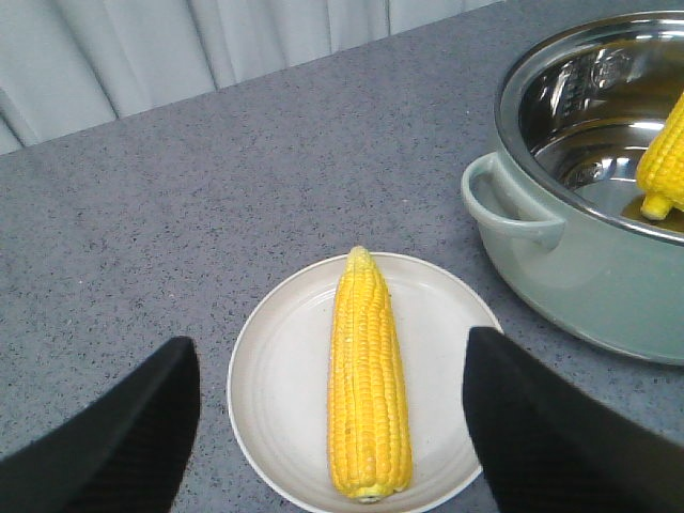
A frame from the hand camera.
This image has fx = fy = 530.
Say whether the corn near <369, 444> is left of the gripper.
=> no
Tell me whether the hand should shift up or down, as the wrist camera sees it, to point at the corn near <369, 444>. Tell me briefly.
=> Down.
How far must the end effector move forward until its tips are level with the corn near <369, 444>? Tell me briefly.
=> 141 mm in the pointing direction.
